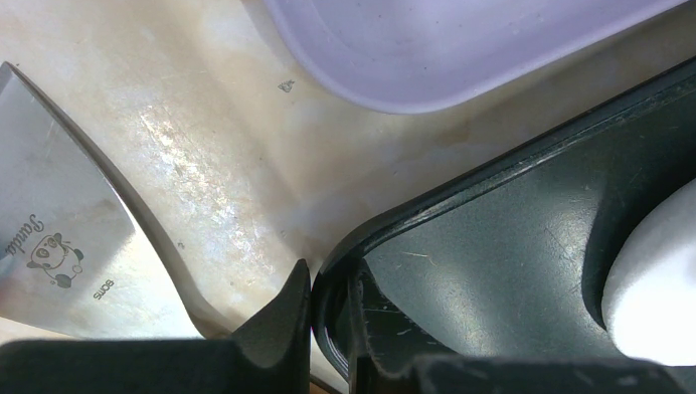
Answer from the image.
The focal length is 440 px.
The distance from the camera to the surface at column 84, row 290 is 14 cm.
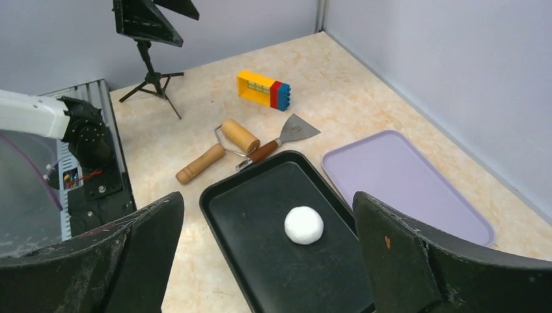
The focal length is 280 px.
The distance from the camera to the surface at column 243, row 137 is 62 cm.
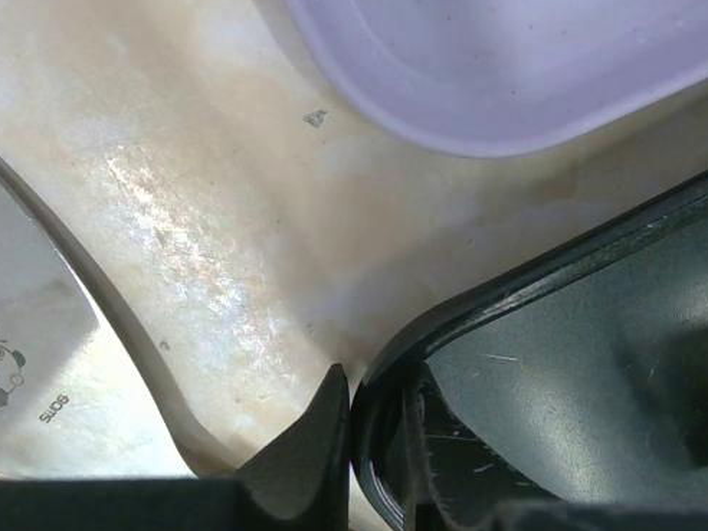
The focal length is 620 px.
The distance from the camera to the surface at column 592, row 478 is 17 cm.
